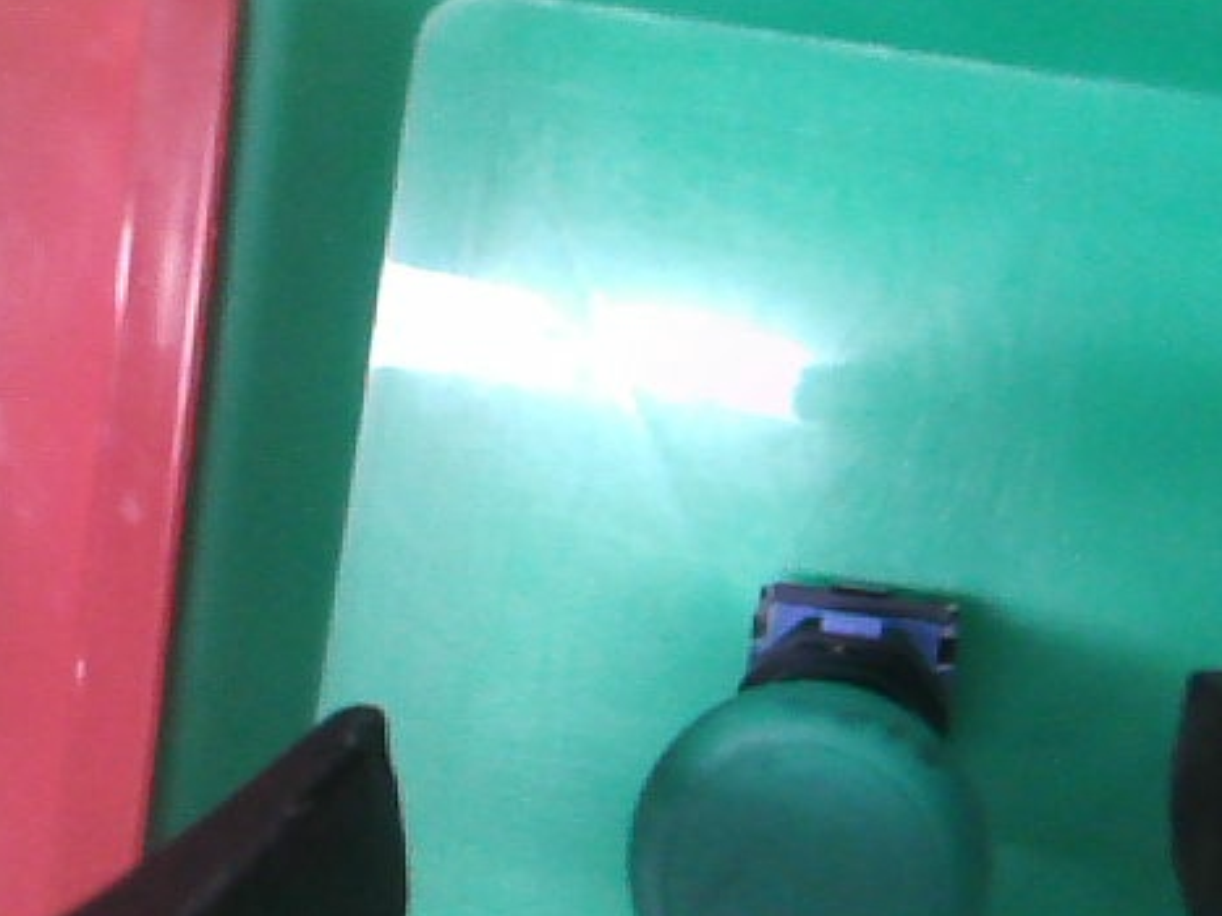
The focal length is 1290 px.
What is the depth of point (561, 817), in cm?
21.5
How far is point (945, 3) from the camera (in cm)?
19.0
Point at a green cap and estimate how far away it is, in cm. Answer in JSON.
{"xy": [809, 833], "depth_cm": 13.5}
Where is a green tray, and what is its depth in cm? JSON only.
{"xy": [1105, 263], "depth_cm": 20.5}
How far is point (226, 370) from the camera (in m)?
0.190
